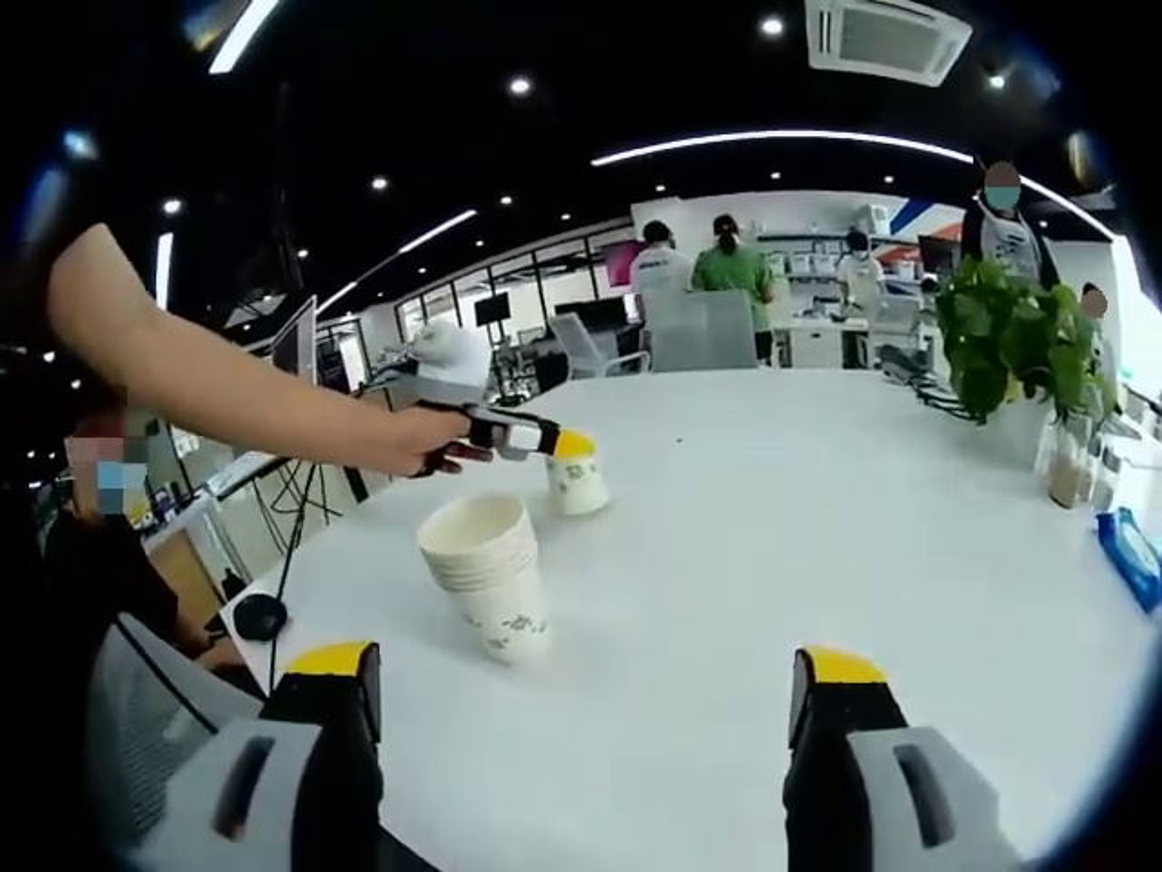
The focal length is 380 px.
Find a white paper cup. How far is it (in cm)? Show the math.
Location: (578, 491)
Edge pixels: (549, 487), (606, 484)
Span in the image = √((606 − 549)² + (487 − 484)²) = 57 px
Physical span ≈ 6.3 cm
Depth = focal length × physical span / span in the image = 380 × 6.3 / 57 = 42.0 cm
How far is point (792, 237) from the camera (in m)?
3.65
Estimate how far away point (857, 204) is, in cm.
310.3
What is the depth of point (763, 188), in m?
3.67
